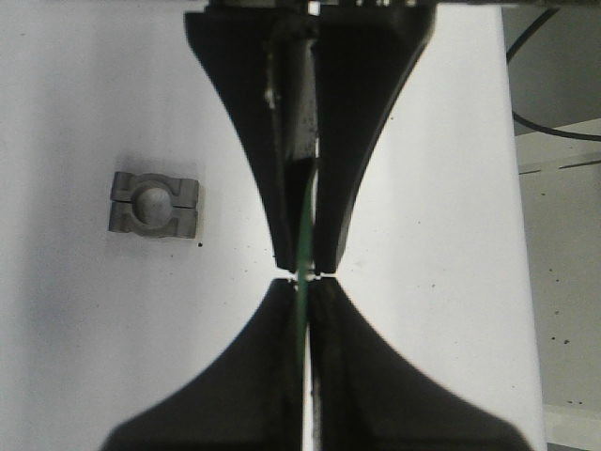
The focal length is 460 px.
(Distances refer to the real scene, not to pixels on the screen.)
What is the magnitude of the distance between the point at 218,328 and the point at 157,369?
0.044 metres

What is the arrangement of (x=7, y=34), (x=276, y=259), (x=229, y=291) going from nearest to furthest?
(x=276, y=259), (x=229, y=291), (x=7, y=34)

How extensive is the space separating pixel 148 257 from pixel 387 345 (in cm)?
23.4

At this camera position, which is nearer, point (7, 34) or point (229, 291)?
point (229, 291)

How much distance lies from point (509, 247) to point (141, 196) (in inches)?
9.38

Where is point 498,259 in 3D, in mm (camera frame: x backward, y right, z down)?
(-298, 126, 35)

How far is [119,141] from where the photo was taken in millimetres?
304

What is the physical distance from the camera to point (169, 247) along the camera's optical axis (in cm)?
29.5

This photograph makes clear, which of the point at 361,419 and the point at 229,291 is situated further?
the point at 229,291

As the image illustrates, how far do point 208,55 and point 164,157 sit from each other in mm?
212

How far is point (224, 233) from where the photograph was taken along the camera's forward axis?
0.974 feet

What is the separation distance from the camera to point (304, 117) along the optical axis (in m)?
0.127

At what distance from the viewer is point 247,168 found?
0.304 meters

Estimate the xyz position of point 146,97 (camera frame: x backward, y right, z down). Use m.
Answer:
(-0.310, -0.104, -0.072)

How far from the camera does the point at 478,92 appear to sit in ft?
1.032

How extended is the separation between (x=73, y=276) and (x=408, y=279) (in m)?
0.211

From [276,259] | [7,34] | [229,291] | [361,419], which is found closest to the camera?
[361,419]

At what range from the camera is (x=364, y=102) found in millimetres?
100

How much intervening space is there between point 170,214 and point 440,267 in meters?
0.175

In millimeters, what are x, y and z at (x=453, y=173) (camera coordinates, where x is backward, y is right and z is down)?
(-306, 100, -21)

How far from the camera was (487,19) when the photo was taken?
12.72 inches

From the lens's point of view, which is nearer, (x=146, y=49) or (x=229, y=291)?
(x=229, y=291)

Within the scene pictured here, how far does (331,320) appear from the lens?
98mm
